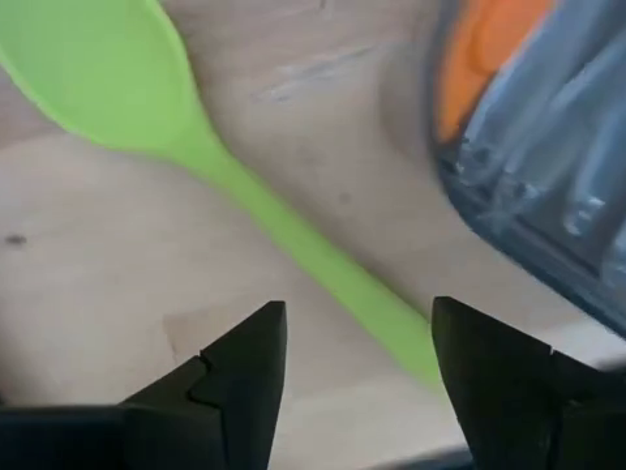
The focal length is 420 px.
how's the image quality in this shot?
it's fairly soft and blurry, though the main shapes are still easy to make out.
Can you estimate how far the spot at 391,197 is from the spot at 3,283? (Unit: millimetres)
About 149 mm.
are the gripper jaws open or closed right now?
open
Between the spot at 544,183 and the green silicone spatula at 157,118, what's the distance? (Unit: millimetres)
They're about 128 mm apart.
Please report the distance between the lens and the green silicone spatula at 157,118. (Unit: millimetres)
Maybe 133 mm.
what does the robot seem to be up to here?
probably picking up a utensil
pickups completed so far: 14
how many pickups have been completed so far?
14 pickups have been completed so far.
